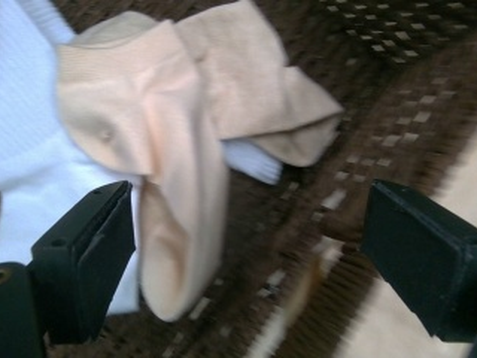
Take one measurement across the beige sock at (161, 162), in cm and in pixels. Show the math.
Actual span: about 15.2 cm
Edge pixels: (98, 26), (212, 272)
Span in pixels = sqrt((212 - 98)^2 + (272 - 26)^2) = 271 px
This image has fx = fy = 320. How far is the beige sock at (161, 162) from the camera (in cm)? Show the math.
Depth = focal length * actual span / span in pixels = 320 * 15.2 / 271 = 17.9 cm
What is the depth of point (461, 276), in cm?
6.4
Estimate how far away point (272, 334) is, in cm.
13.7
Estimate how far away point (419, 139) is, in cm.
14.4
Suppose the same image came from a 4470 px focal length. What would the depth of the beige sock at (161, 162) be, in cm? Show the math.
Depth = focal length * actual span / span in pixels = 4470 * 15.2 / 271 = 250.7 cm
